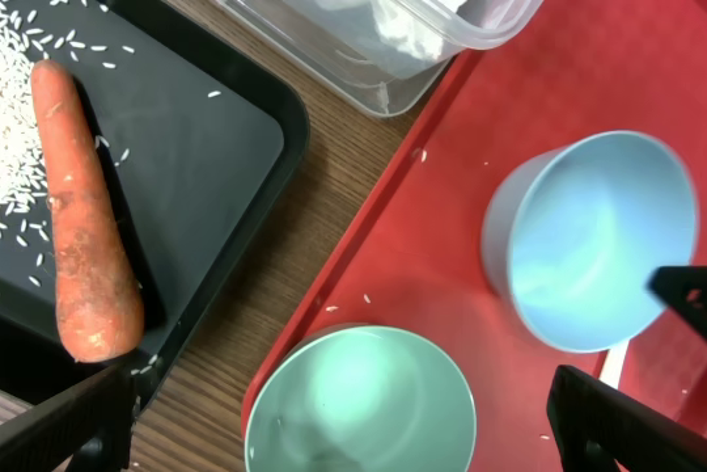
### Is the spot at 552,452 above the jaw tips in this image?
no

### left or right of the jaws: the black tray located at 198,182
left

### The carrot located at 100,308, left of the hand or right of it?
left

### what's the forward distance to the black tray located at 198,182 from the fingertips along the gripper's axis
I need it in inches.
6.0

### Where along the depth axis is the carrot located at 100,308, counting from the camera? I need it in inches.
7.8

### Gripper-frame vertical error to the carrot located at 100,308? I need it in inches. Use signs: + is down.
1.8

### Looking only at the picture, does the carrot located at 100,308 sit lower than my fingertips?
no

